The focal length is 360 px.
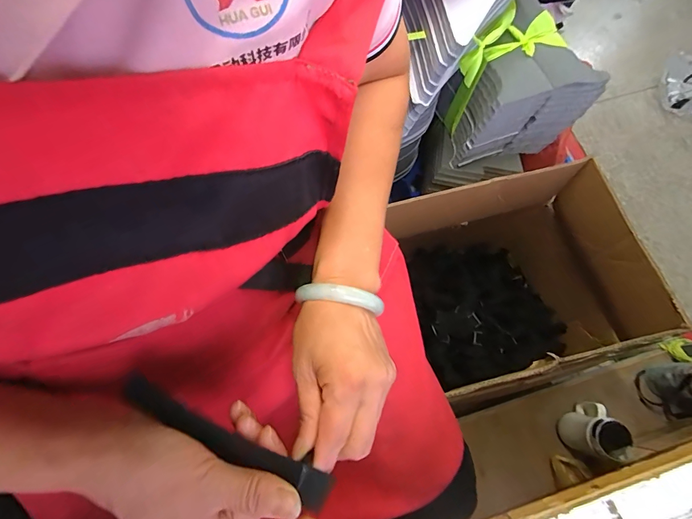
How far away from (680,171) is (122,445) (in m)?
1.666

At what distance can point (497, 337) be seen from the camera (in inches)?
32.76

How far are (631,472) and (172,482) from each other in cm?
35.1

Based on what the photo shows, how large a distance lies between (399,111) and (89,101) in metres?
0.241

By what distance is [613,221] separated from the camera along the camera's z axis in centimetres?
66.7

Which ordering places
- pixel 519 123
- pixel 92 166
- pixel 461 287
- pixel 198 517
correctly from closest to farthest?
pixel 92 166 < pixel 198 517 < pixel 519 123 < pixel 461 287

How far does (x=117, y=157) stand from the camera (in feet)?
0.523

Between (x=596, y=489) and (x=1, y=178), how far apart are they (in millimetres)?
431

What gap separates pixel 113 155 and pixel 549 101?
0.791 metres

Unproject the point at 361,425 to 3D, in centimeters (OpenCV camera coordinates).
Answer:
(1.0, 10.6, 23.1)

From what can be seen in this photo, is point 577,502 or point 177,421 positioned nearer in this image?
point 177,421

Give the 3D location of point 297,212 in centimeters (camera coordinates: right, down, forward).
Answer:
(-3.3, -3.2, 24.3)

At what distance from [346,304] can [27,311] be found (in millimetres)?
175

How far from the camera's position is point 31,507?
338 millimetres

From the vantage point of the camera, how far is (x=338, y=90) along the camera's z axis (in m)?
0.196

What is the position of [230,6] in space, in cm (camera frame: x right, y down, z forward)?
(-4.8, -10.6, 15.0)

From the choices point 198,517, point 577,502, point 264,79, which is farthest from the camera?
point 577,502

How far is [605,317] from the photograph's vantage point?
764 mm

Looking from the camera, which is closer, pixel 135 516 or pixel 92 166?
pixel 92 166

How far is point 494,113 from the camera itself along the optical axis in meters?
0.683

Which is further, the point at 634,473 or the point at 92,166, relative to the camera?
the point at 634,473

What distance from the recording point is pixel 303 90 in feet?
0.647

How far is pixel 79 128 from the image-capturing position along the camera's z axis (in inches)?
5.67
